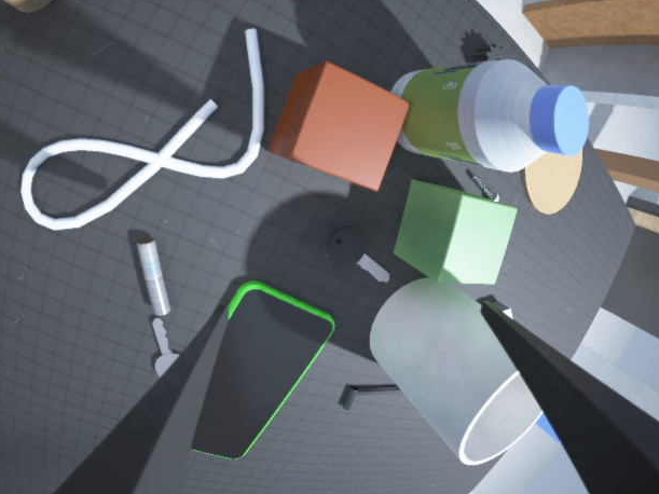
Camera-to-key near (353,252) range in millimetres? No need to be exact. 230 mm
Camera-to-point at (518,2) range in millimetres? No need to be exact. 1211 mm
Camera-to-bottle near (490,114) range in millimetres? No need to be exact. 138 mm
Camera-to-phone near (257,367) range in millimetres? No need to be exact. 227 mm
Camera-to-battery near (153,276) range in millimetres? No need to be exact. 182 mm
